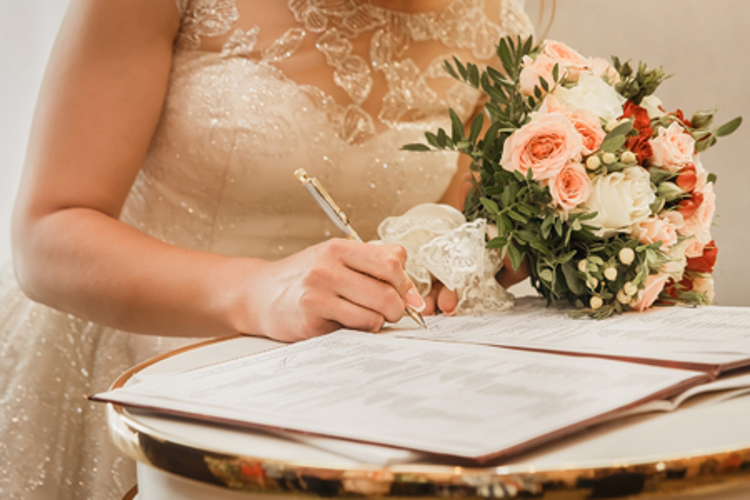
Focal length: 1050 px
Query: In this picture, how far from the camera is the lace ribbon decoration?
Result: around 74.8 centimetres
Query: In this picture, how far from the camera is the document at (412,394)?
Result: around 53.5 centimetres
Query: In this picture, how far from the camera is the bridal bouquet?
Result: around 71.4 centimetres
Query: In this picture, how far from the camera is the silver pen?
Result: around 75.1 centimetres
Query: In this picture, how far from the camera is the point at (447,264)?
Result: around 74.7 centimetres
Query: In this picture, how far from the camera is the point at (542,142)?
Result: around 71.5 centimetres
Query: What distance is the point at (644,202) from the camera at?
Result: around 71.3 centimetres
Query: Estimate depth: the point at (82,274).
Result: around 80.9 centimetres
